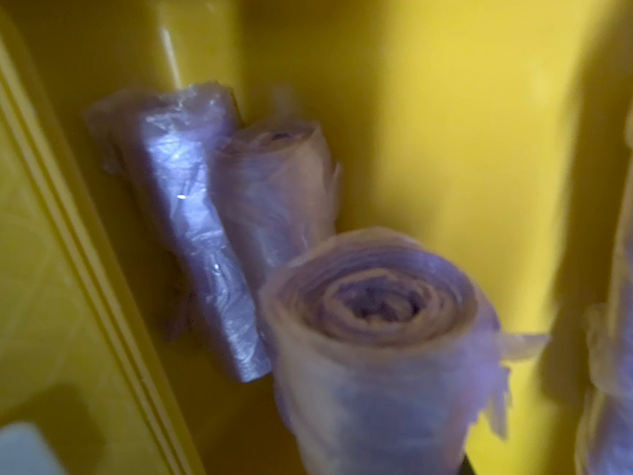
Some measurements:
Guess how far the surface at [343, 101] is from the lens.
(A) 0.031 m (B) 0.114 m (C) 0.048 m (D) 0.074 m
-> B
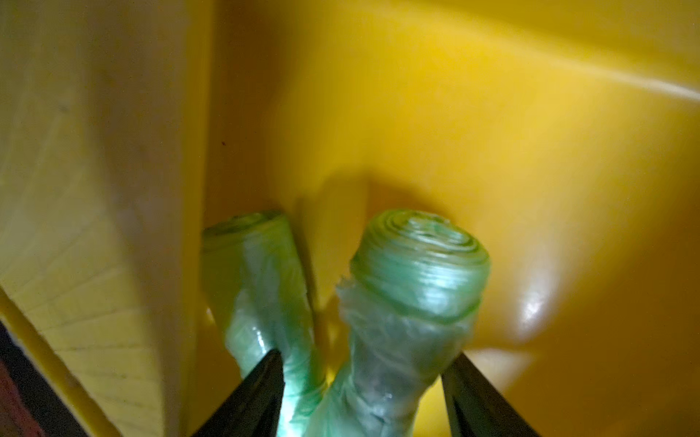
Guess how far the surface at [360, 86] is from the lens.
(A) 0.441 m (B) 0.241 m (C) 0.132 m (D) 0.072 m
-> D
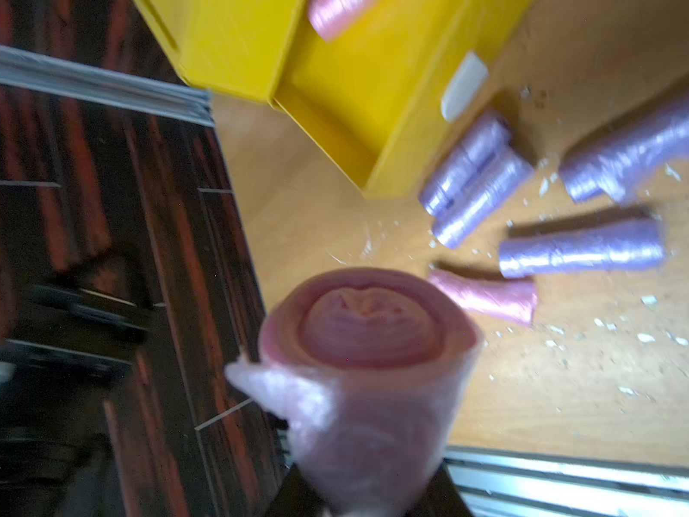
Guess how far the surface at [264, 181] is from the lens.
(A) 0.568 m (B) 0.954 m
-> A
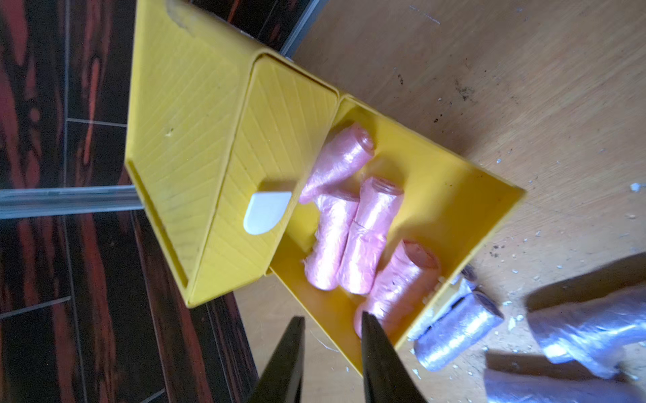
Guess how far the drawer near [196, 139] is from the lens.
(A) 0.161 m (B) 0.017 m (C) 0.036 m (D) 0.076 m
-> A
